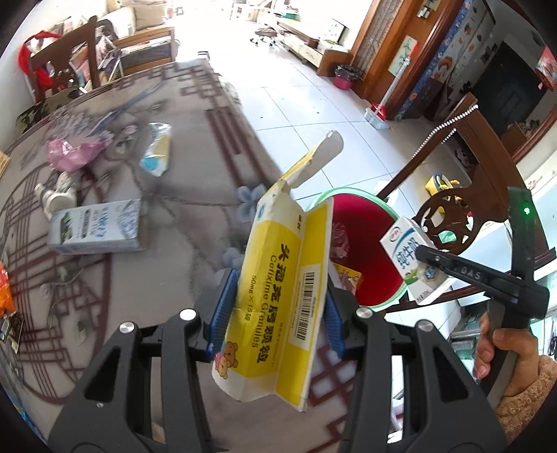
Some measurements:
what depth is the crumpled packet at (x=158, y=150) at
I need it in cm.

Around 24.3 cm.

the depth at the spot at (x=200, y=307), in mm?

79 mm or so.

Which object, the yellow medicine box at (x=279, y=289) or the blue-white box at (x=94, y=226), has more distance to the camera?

The blue-white box is deeper.

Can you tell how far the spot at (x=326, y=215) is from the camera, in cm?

Looks like 11.0 cm.

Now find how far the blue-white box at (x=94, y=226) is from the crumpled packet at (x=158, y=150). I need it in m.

Just about 0.130 m.

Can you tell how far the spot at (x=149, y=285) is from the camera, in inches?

Maybe 7.7 in.

